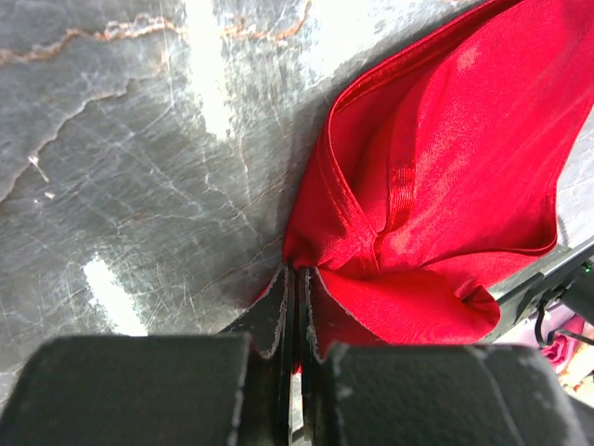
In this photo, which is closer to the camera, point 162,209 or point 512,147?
point 162,209

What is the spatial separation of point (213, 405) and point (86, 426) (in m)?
0.010

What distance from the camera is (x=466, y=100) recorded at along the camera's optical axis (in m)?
0.147

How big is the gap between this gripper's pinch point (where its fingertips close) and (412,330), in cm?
8.0

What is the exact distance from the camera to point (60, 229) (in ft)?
0.309

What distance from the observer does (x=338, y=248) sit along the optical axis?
13.4cm

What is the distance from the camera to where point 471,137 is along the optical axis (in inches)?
6.44

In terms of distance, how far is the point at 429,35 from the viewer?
0.118 m

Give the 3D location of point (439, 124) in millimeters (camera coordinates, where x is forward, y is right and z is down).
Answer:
(145, 55, -40)

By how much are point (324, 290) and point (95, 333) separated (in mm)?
81

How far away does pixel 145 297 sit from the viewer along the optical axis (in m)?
0.123

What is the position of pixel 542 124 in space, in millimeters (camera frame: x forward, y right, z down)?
(193, 129, -53)

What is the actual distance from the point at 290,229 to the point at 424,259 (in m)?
0.106

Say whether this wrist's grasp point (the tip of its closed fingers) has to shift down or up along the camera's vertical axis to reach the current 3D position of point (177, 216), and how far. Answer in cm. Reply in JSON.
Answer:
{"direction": "up", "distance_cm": 2.1}

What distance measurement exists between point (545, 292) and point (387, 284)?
382 millimetres

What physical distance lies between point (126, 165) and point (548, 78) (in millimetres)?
188

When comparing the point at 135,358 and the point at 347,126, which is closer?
the point at 135,358

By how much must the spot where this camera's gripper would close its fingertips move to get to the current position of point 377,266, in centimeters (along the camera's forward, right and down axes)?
(3.0, 3.9, 0.2)

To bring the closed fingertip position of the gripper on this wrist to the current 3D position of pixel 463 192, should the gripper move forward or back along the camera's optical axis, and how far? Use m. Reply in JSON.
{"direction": "forward", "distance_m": 0.040}

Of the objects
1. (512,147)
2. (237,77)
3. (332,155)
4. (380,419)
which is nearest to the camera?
(380,419)

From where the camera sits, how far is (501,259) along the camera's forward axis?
25.1cm

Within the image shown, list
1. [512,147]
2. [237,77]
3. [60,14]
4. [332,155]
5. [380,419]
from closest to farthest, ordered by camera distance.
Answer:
[380,419], [60,14], [237,77], [332,155], [512,147]

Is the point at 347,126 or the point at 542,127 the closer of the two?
the point at 347,126

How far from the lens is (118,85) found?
8.1 centimetres

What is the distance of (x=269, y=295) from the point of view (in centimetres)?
10.4

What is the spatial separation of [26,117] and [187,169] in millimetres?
38

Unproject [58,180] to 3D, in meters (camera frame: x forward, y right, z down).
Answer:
(0.087, -0.059, -0.011)
